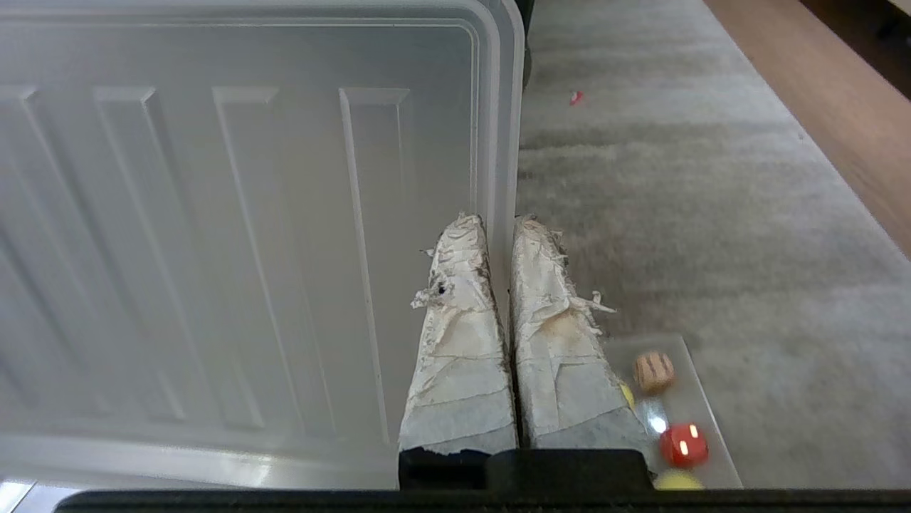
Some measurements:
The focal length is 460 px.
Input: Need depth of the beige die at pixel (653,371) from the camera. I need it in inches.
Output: ~27.2 inches
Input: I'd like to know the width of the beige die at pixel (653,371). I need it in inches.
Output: ~2.3 inches
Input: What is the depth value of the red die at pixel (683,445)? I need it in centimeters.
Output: ~62.7 centimeters
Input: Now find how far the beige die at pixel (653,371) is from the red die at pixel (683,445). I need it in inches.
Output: ~4.3 inches
